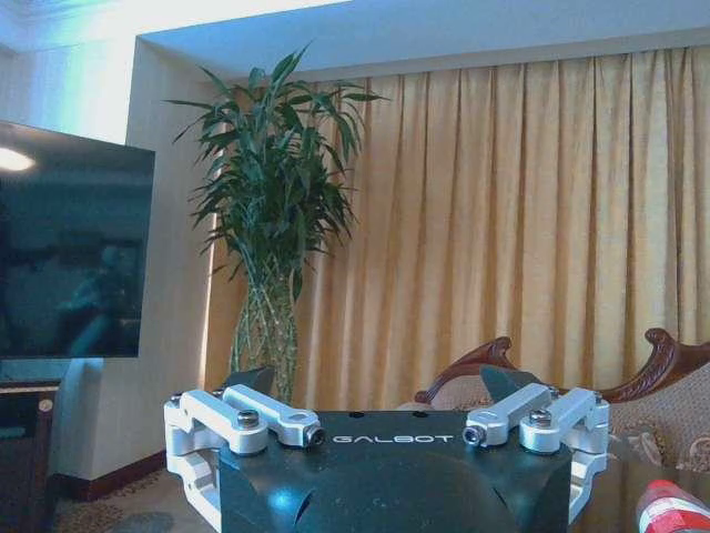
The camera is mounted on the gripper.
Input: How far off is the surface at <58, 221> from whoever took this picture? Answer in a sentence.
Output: The depth of the surface at <58, 221> is 1.794 metres.
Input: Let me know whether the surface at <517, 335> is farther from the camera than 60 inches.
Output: Yes
